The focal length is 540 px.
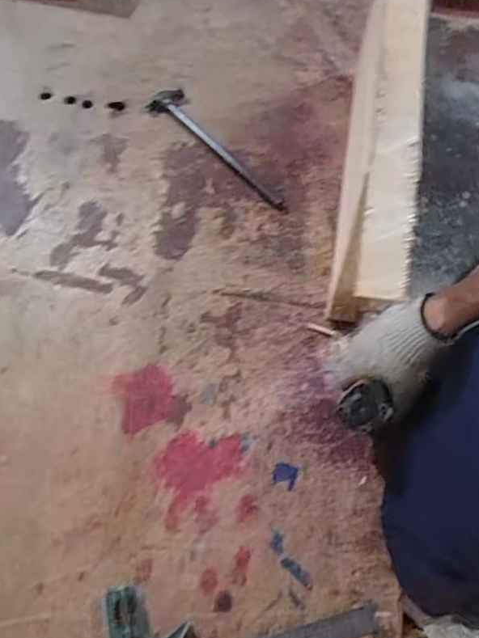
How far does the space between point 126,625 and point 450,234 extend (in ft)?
4.296

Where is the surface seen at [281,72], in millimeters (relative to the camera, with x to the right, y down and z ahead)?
(69, -406, 878)

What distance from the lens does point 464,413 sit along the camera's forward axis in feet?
1.495

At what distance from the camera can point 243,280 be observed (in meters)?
0.744

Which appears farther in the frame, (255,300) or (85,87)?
(85,87)

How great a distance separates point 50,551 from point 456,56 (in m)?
1.640

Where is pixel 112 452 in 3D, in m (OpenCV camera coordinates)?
(-0.148, 0.156, 0.646)

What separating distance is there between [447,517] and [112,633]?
0.352m

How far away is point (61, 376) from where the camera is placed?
689mm

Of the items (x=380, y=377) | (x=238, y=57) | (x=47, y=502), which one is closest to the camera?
(x=380, y=377)

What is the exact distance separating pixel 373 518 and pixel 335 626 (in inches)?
4.49

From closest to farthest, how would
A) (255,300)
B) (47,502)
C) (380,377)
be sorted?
1. (380,377)
2. (47,502)
3. (255,300)

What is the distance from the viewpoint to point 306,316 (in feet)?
2.356

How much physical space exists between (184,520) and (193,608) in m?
0.087

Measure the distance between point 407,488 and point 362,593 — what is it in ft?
0.427

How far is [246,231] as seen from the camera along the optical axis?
0.773m

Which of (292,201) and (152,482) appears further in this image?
(292,201)

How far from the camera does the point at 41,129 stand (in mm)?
863

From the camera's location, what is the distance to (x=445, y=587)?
1.580 feet

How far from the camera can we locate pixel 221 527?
2.010 ft

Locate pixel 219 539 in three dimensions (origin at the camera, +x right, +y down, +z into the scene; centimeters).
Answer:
(-2.1, 24.2, 60.7)

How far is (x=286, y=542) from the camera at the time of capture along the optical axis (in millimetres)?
604

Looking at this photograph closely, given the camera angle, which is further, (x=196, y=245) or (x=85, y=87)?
(x=85, y=87)
